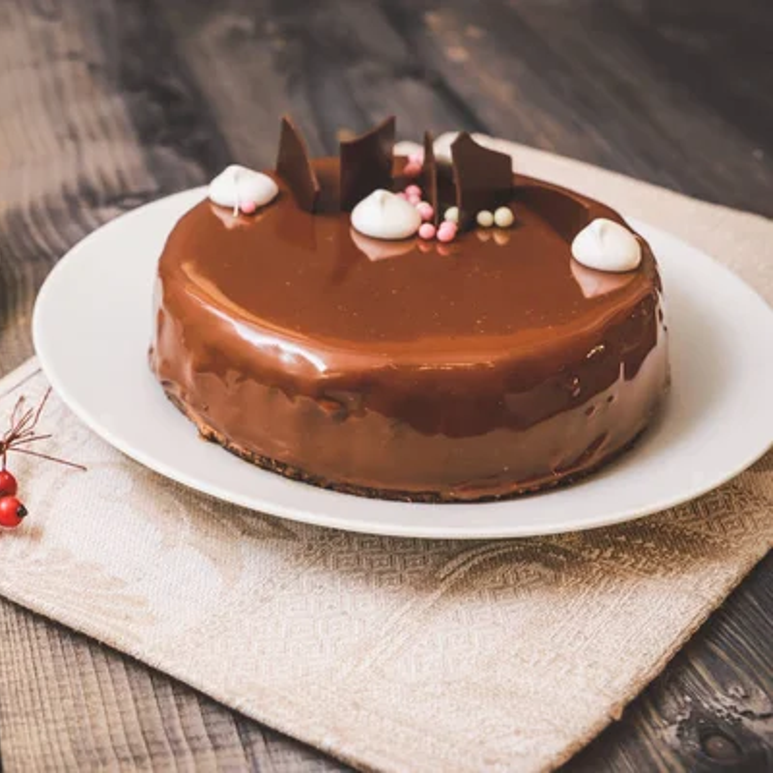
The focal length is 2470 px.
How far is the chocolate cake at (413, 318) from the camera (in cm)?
80.6
